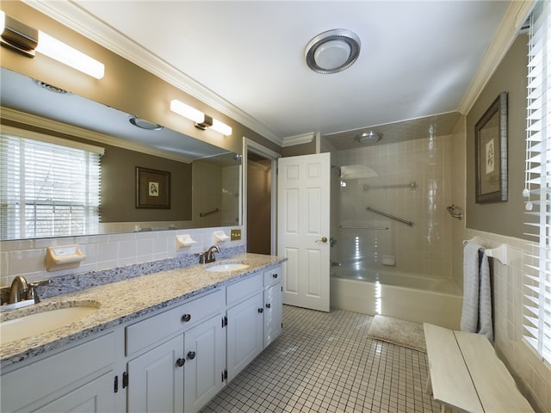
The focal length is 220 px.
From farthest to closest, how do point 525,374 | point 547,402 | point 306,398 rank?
point 306,398, point 525,374, point 547,402

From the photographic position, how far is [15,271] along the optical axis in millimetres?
1043

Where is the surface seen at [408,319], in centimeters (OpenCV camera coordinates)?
(155, 132, 259)

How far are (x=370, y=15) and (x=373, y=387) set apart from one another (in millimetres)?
2425

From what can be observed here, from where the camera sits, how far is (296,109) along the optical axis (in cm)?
238

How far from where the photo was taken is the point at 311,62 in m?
1.60

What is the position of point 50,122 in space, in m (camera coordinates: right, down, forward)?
(-1.21, -0.45, 1.19)

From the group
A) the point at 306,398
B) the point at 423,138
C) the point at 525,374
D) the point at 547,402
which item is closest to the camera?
the point at 547,402

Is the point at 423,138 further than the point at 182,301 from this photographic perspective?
Yes

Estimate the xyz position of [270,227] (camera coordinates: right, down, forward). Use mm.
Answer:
(-72, 319, 3350)

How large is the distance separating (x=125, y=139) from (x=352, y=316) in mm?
2948

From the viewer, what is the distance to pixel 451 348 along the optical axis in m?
1.35

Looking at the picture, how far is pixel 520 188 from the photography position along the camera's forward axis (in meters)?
1.21

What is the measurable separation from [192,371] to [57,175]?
4.29 ft

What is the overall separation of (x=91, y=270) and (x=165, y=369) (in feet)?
2.31

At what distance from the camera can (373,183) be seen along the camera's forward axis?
11.7 ft

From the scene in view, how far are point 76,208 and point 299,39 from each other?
5.51ft

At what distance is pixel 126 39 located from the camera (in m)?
1.40

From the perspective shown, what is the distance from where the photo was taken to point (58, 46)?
45.8 inches

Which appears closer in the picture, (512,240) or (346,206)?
(512,240)

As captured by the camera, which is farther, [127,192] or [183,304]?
[127,192]

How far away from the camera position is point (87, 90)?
4.27 ft

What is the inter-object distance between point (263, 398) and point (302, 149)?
2.76 metres
